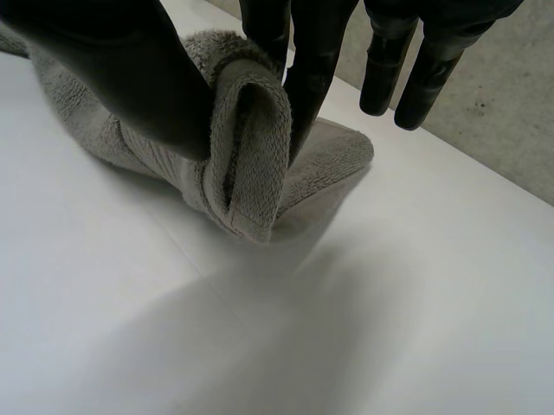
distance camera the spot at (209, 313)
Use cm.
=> Maybe 17.6 centimetres.
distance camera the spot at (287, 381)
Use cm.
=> Maybe 16.4 centimetres.
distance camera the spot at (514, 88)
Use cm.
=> Maybe 51.2 centimetres.
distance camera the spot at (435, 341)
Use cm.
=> Maybe 21.6 centimetres.
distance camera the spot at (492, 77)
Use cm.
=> Maybe 52.6 centimetres.
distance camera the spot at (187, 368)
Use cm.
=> Maybe 15.3 centimetres.
